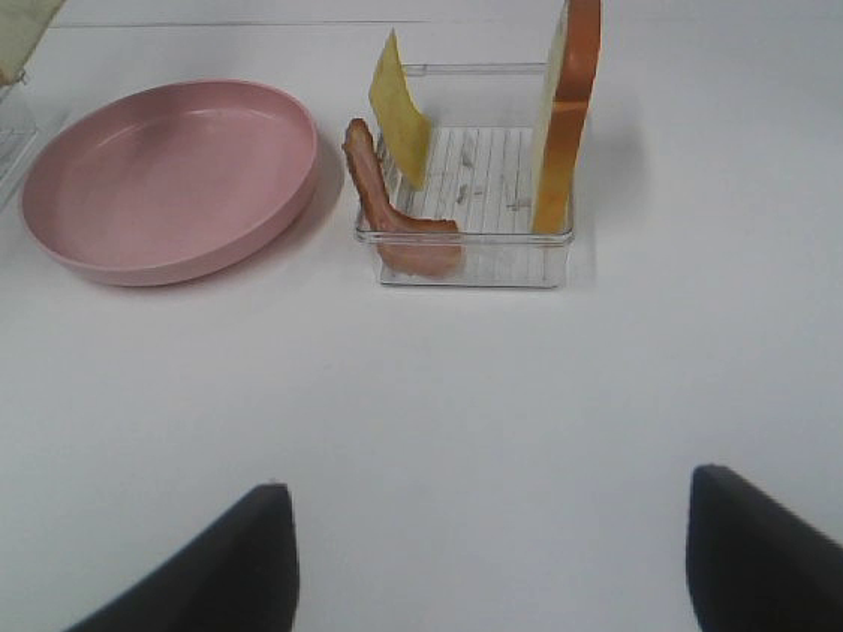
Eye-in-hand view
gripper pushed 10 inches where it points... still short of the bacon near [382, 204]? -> Yep
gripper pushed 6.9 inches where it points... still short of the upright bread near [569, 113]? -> Yep
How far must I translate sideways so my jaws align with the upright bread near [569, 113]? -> It comes to 5.4 centimetres right.
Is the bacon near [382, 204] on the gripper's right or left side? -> Should be left.
